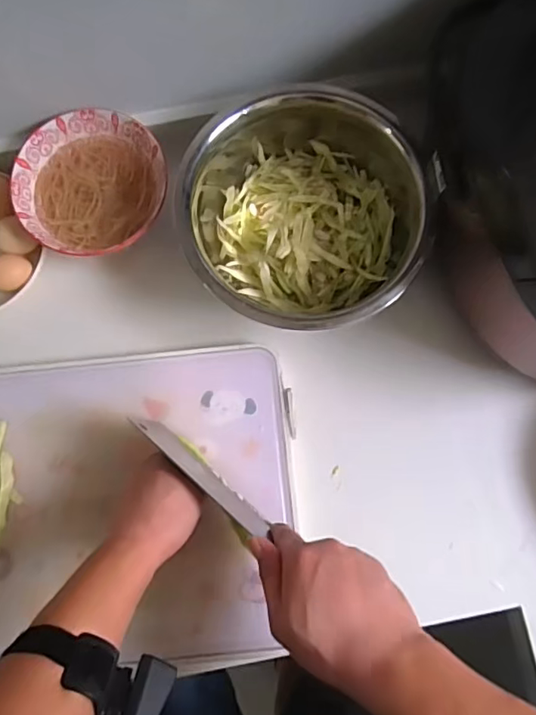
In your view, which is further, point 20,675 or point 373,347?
point 373,347

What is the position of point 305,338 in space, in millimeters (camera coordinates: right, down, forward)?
(44, -22, 614)

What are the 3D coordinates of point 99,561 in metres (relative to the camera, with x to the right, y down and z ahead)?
(-0.131, 0.159, 0.413)

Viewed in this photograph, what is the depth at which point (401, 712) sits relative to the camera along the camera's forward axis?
33.6 centimetres

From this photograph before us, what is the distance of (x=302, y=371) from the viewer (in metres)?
0.618

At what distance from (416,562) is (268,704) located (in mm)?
578

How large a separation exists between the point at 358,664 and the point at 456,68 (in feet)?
1.611

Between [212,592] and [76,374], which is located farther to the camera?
[76,374]

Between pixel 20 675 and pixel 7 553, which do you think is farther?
pixel 7 553

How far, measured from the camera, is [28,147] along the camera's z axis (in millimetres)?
571

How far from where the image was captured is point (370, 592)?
0.399m

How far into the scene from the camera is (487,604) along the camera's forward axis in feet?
1.850

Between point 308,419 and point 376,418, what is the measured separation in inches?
3.07

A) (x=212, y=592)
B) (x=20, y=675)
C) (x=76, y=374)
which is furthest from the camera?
(x=76, y=374)

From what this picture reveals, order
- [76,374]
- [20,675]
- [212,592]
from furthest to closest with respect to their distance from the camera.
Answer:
[76,374] → [212,592] → [20,675]

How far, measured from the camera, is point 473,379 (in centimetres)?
59.0

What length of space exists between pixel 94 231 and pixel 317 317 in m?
0.268

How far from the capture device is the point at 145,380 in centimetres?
58.5

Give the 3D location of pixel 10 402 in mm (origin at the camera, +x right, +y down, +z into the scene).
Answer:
(-284, 49, 582)

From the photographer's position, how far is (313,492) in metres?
0.611

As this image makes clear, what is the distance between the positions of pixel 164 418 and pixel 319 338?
0.197 metres

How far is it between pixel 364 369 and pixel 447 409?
3.96 inches

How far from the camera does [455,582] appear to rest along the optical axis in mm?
571
